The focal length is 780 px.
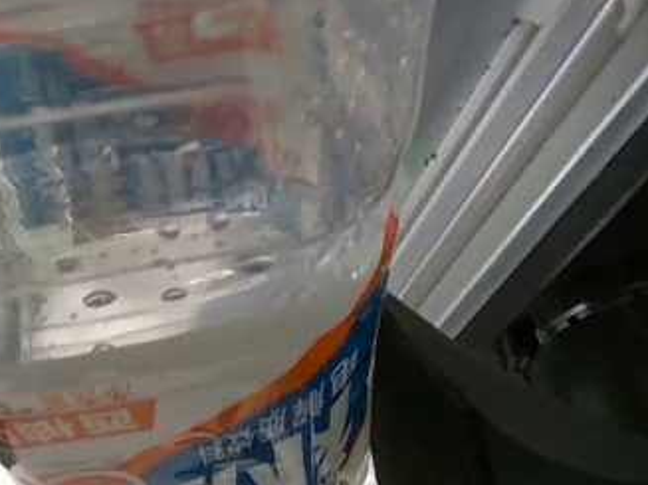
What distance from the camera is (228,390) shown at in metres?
0.10

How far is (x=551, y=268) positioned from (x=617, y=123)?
0.150 ft

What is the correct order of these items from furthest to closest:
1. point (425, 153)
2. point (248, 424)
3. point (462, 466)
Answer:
point (425, 153), point (248, 424), point (462, 466)

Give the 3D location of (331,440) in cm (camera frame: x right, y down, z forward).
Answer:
(0.1, 3.0, 11.9)

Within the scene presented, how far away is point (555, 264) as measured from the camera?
211 mm

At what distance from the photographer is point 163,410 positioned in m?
0.10

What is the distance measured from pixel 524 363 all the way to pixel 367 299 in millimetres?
136

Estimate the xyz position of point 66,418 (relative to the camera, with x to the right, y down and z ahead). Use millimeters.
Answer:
(-34, 23, 99)

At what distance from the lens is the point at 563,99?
0.19 m

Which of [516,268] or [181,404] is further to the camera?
[516,268]

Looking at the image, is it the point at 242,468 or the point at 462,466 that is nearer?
the point at 462,466

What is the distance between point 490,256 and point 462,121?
0.136ft

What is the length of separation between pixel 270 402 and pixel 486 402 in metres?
0.03

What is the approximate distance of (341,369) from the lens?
108 millimetres

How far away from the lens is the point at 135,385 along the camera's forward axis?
9.7 cm

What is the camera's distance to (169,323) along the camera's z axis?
9.5 centimetres

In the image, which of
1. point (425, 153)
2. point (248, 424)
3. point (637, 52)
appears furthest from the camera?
point (425, 153)

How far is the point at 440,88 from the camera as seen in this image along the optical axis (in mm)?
185

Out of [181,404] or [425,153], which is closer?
[181,404]

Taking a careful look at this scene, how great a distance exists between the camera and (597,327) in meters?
0.20

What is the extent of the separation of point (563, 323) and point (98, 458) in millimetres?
141

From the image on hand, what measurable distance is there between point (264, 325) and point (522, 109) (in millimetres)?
120

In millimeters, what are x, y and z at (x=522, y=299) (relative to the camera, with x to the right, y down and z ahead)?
(54, 16, 223)
